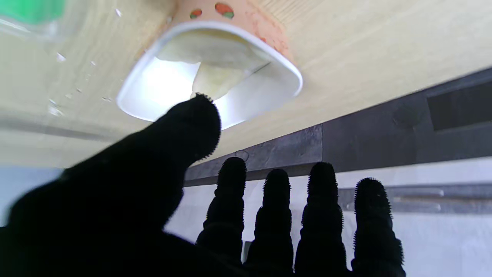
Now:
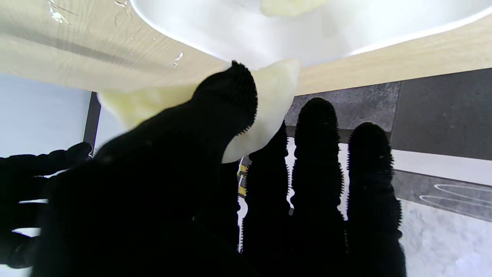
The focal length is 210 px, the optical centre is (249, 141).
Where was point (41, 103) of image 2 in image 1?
[14, 187]
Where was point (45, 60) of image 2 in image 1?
[31, 145]
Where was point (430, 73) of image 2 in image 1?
[335, 115]
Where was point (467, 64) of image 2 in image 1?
[354, 107]
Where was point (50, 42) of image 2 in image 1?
[41, 130]
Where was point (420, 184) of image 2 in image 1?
[350, 197]
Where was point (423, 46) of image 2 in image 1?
[317, 100]
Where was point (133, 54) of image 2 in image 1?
[113, 131]
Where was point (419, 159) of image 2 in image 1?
[345, 178]
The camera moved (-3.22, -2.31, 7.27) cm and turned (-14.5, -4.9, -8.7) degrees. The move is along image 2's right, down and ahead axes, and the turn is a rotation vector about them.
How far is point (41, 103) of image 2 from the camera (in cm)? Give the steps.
In image 1: (14, 187)
Lens distortion: too large to triangulate
Depth ≈ 78.9 cm
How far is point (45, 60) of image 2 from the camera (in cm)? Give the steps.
In image 1: (31, 145)
Lens distortion: small
Without the rotation = (31, 145) rotated by (14.5, 4.9, 8.7) degrees = (62, 62)
Disparity in x = 62 - 45 = 17 px
Pixels from centre = 62 - 249 = -187 px
Depth = (focal length × move right - pixels from centre × move ahead) / disparity = (210 × (-3.22) - (-187) × 7.27) / 17 = (-676.2 - (-1359.49)) / 17 = 683.29 / 17 = 40.2 cm
